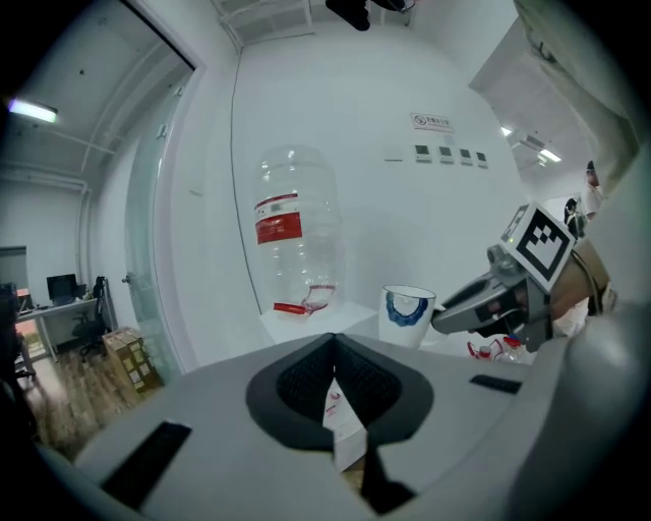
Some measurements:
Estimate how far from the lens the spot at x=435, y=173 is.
Roughly 580 mm.

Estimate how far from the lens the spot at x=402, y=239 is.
Roughly 621 mm.

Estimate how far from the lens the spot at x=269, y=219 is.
Roughly 334 mm.

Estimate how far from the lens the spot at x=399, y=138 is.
Roughly 584 mm.

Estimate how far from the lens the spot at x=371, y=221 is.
Roughly 628 mm.

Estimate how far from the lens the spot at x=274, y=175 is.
Roughly 327 mm.

